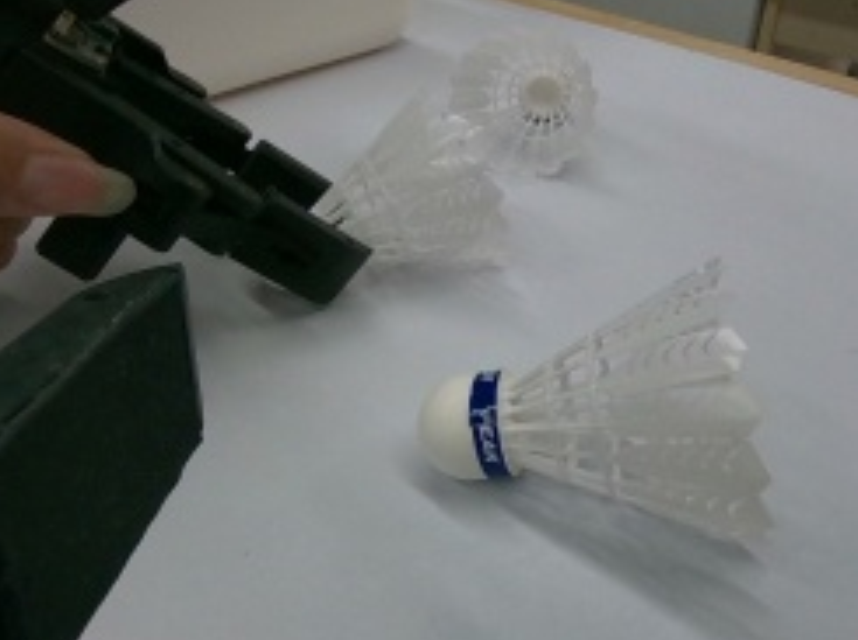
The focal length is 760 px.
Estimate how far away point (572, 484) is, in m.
0.173
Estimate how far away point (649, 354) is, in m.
0.161
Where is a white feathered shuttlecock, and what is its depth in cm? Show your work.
Position in the image: (523, 78)
Edges: (521, 33), (521, 169)
Span in the image = 169 - 33 = 136 px
Actual span ≈ 5.9 cm
Depth = focal length * actual span / span in the image = 760 * 5.9 / 136 = 33.0 cm
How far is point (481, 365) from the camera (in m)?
0.226
